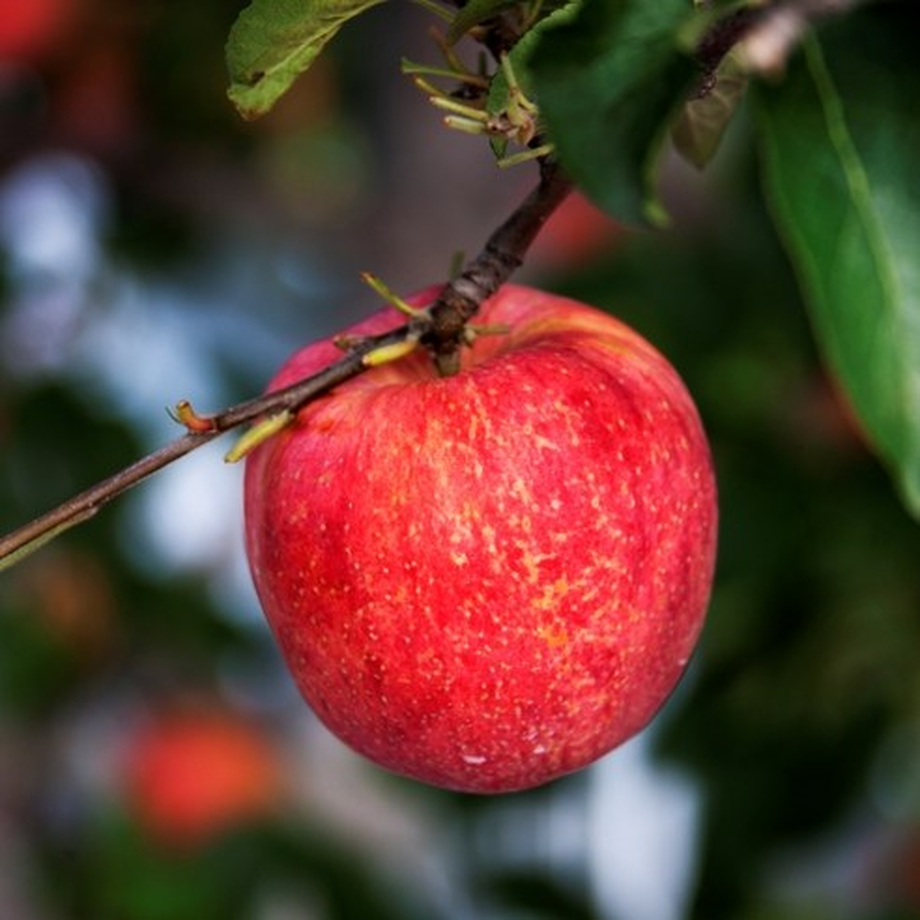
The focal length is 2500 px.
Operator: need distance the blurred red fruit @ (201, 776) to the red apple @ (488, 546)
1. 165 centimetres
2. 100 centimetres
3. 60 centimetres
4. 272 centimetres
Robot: 3
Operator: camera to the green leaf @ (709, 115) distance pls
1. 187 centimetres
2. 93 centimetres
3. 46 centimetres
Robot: 3
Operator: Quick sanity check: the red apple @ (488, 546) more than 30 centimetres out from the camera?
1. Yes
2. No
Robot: 1
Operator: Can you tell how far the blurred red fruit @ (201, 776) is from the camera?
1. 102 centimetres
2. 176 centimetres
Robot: 1
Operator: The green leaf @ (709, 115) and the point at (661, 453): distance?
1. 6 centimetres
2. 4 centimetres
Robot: 1
